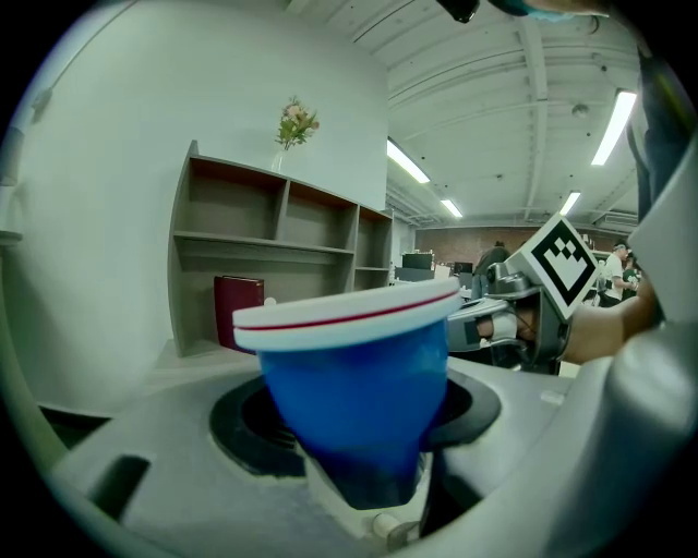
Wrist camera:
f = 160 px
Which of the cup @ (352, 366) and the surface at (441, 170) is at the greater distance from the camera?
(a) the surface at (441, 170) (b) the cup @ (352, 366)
(a) the surface at (441, 170)

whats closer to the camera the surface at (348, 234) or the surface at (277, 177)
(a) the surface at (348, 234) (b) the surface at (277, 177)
(b) the surface at (277, 177)

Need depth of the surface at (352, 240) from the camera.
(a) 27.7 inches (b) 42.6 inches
(a) 27.7 inches

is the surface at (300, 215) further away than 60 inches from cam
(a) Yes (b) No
(b) No

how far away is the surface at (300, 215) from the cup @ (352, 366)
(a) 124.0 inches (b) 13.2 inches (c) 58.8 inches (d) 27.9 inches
(d) 27.9 inches

